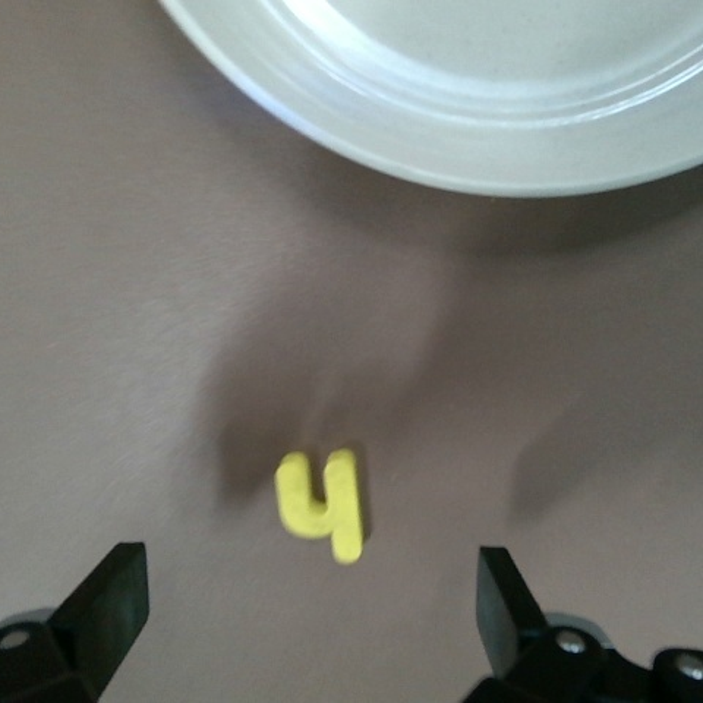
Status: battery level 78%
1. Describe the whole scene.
A robot gripper's two black fingers reach in from the bottom corners over a plain greyish-brown surface. A small number-4-shaped piece lies between and just beyond them, and part of a pale plate shows at the top. Soft shadows fall across the surface.
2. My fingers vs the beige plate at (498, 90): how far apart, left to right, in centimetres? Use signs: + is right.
+4.6
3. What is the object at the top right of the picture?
It is a round, pale plate, partly cut off by the edge of the picture.
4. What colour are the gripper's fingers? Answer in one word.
Black
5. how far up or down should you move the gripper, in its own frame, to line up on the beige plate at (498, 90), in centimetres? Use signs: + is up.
+12.6
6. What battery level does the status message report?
The battery level is 78%.
